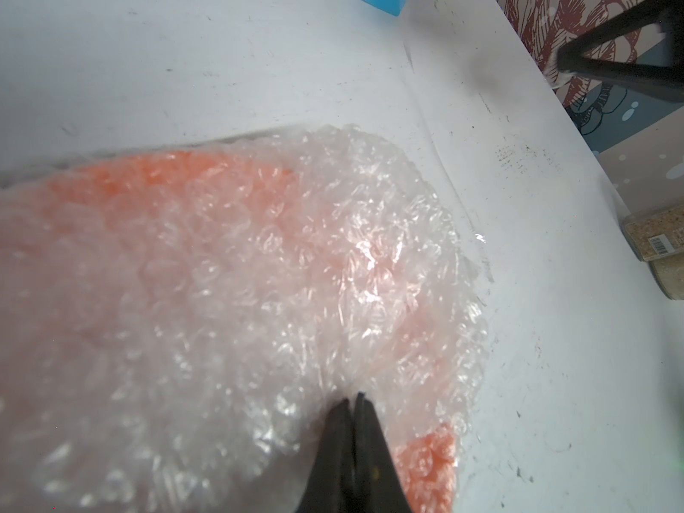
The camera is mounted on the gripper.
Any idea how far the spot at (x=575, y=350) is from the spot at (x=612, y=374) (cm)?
Around 5 cm
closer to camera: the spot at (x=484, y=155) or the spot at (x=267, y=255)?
The spot at (x=267, y=255)
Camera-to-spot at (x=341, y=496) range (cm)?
Around 6 cm
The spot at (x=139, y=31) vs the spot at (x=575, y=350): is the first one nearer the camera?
Yes
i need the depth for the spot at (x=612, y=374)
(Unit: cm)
Around 22 cm
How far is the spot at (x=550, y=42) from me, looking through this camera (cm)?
Around 44 cm
